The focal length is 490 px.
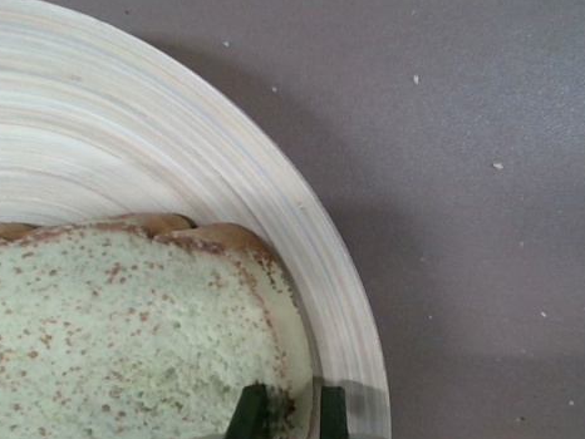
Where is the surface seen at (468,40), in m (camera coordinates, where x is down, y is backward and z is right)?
(-0.067, -0.178, 0.066)

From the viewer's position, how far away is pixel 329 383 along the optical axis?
6.32 inches

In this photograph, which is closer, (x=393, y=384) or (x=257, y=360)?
(x=257, y=360)

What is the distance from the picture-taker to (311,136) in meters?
0.192

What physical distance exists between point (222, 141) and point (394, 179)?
69 mm

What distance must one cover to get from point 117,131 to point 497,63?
5.49 inches

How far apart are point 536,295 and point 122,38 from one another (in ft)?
0.568

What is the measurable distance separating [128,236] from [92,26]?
67 mm

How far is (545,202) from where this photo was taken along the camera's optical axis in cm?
17.9

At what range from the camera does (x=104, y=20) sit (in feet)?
0.665

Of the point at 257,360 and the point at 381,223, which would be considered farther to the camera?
the point at 381,223

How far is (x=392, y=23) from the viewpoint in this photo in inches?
7.19

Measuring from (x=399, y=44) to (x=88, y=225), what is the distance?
0.423 ft

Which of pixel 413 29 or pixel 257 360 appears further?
pixel 413 29

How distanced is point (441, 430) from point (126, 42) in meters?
0.186

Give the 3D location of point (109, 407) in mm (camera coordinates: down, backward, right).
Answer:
(66, -172, -64)

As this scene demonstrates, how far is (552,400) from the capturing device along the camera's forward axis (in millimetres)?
185

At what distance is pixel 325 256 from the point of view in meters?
0.153

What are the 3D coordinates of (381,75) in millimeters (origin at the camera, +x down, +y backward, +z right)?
(-55, -185, 34)

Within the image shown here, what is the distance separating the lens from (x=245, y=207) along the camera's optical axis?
16.3cm

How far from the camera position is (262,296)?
151 mm
